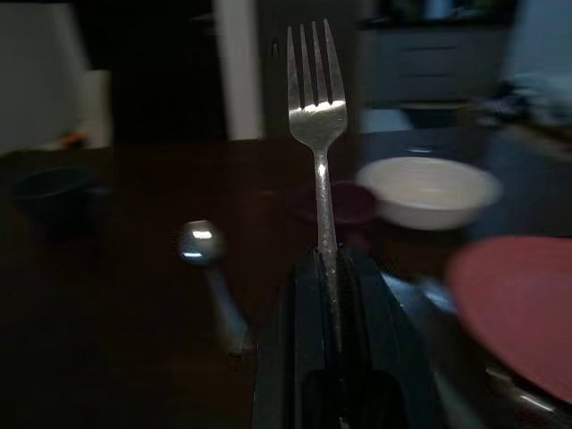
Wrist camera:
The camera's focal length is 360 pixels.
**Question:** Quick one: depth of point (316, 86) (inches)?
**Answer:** ~5.5 in

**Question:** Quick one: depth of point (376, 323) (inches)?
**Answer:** ~2.8 in

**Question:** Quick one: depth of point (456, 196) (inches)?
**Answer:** ~17.7 in

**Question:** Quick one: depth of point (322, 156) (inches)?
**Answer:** ~5.1 in

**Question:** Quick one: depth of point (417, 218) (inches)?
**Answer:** ~15.1 in

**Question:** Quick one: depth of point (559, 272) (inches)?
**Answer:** ~12.9 in

